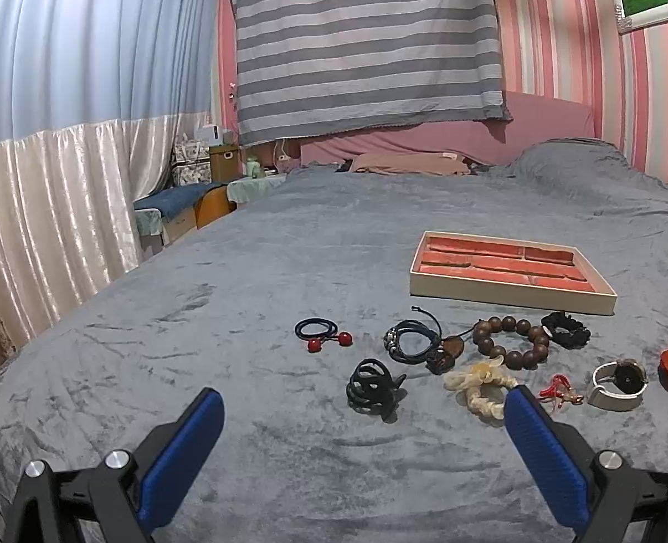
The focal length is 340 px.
Q: Depth reading at the surface at (154, 97) (metres)?
A: 1.762 m.
Q: Find the depth of the surface at (363, 481). Report lengths in metres.
A: 0.221 m.
Q: Of the surface at (407, 118) and the cream satin scrunchie at (478, 387), which sits deeper in the scene?
A: The surface at (407, 118).
Q: Q: distance between the cream satin scrunchie at (478, 387) and the surface at (154, 97) (metres)?
A: 2.315 m.
Q: Verify: the surface at (573, 240) has smaller depth from the camera than the surface at (534, 39).
A: Yes.
